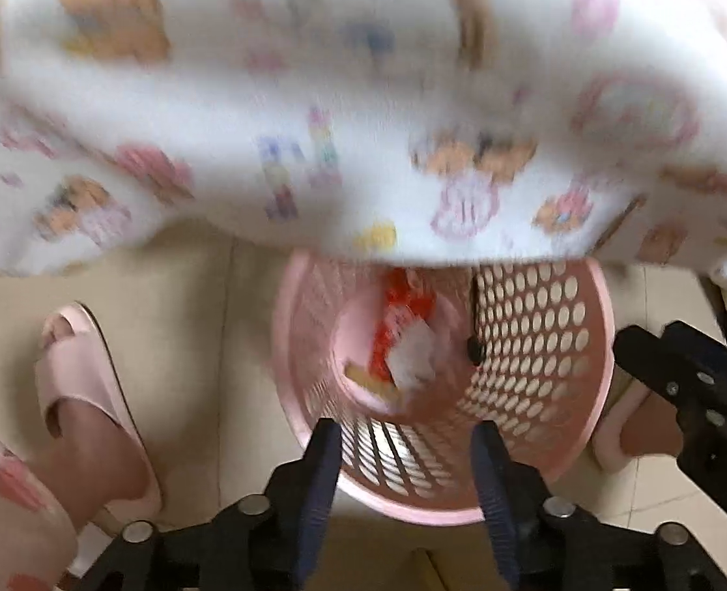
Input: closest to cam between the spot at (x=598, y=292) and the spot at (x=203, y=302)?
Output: the spot at (x=598, y=292)
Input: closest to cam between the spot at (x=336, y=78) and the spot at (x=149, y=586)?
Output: the spot at (x=149, y=586)
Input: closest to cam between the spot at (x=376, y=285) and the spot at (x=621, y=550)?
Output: the spot at (x=621, y=550)
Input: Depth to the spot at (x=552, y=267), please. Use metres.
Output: about 0.303 metres
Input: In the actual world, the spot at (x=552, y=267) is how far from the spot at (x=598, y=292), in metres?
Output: about 0.051 metres
